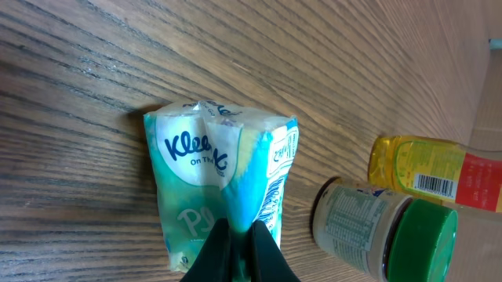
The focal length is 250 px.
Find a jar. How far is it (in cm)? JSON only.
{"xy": [387, 231], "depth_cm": 16.6}
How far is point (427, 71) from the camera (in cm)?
35.0
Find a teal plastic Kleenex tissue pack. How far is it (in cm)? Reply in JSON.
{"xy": [222, 146], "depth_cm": 8.1}
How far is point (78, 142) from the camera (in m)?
0.096
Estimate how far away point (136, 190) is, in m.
0.113
